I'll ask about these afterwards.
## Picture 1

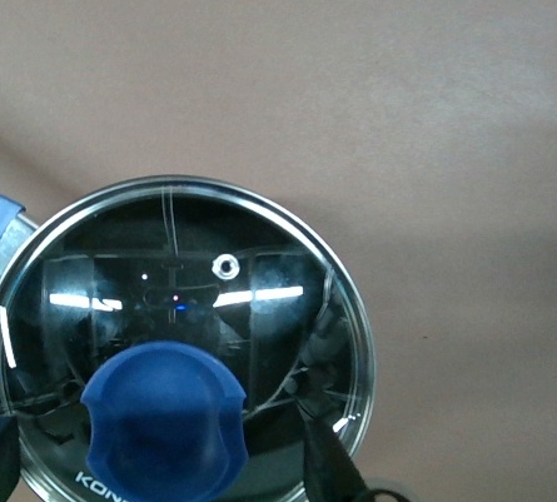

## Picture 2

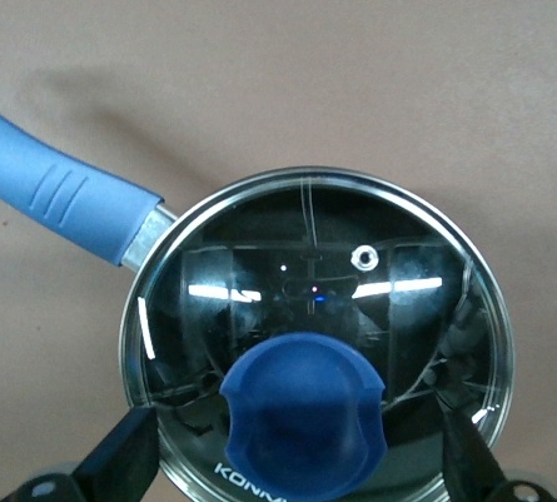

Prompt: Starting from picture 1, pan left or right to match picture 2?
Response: left

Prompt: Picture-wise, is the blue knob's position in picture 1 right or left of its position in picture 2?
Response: left

